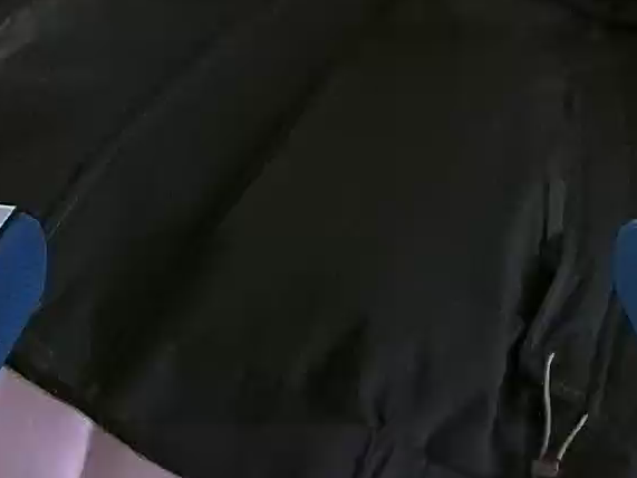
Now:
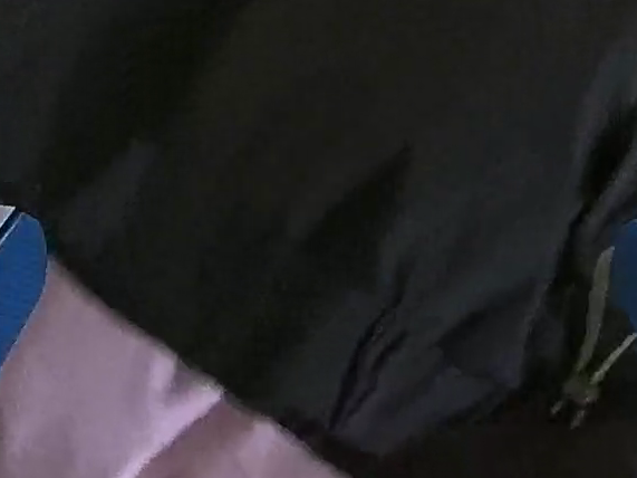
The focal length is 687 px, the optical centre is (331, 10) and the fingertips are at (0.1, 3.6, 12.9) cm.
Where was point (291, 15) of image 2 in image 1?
[265, 221]
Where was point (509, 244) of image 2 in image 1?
[460, 372]
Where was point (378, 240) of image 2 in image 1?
[357, 385]
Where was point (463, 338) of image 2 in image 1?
[442, 444]
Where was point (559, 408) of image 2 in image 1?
out of view
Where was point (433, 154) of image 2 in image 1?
[387, 314]
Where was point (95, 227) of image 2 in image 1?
[141, 407]
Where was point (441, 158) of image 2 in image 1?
[393, 315]
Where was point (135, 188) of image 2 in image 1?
[167, 373]
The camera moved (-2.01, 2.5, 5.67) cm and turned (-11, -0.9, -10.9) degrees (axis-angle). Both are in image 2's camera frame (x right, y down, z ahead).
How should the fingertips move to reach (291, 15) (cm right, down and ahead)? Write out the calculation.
Match in image 1: (265, 221)
Lens distortion: too large to triangulate
Estimated depth ≈ 21.0 cm
Right of the camera = (x - centre x) * depth / focal length = (291 - 331) * 21.0 / 687 = -1.2 cm
Down from the camera = (y - centre y) * depth / focal length = (15 - 10) * 21.0 / 687 = 0.2 cm
From the fingertips = (right, down, depth) - fingertips = (-1.2, 0.2, 21.0) - (0.1, 3.6, 12.9) = (-1.3, -3.4, 8.1) cm
Would closing now pinch that exact spot? no
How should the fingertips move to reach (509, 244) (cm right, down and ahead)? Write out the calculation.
Match in image 1: (460, 372)
Lens distortion: noticeable, but triangulation still works here
Corrected for the turn = (460, 372) rotated by (11, 0.9, 10.9) degrees = (407, 235)
Shift in x = 407 - 509 = -102 px
Pixels from centre = 407 - 331 = 76 px
Depth = (focal length * move right - pixels from centre * move ahead) / shift = (687 * (-2.01) - 76 * 5.67) / (-102) = (-1380.87 - 430.92) / (-102) = -1811.79 / (-102) = 17.8 cm
Right of the camera ≈ 4.9 cm
Down from the camera ≈ 6.4 cm
From the fingertips = (right, down, depth) - fingertips = (4.9, 6.4, 17.8) - (0.1, 3.6, 12.9) = (4.8, 2.8, 4.9) cm
Would closing now pinch that exact spot? no
